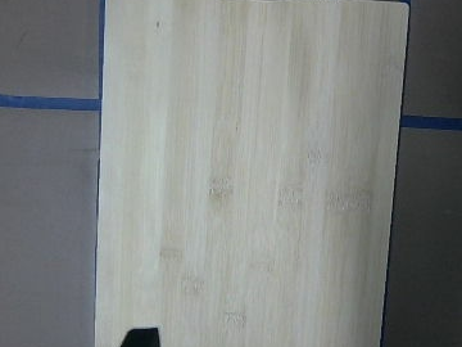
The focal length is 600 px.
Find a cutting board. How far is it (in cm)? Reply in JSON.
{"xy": [252, 111], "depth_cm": 48.5}
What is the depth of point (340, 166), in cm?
48.7
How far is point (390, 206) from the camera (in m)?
0.491
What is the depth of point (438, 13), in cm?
47.9
